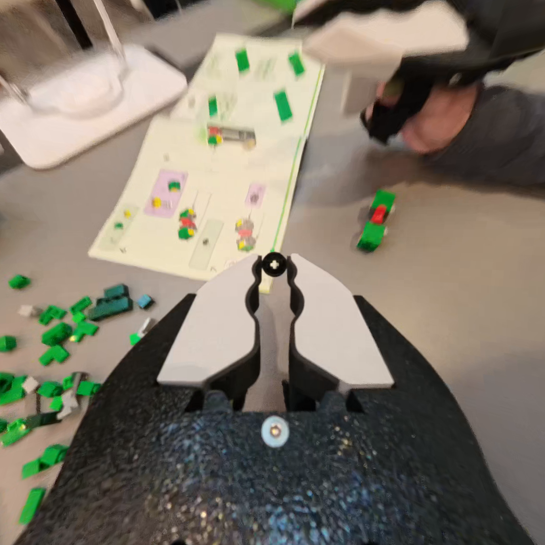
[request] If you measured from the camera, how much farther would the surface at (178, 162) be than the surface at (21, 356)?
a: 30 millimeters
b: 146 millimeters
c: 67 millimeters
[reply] c: 67 millimeters
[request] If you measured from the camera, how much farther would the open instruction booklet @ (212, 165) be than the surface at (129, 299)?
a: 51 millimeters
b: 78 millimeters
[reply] a: 51 millimeters
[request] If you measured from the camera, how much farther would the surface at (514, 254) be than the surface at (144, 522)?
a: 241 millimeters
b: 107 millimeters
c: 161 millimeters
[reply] c: 161 millimeters
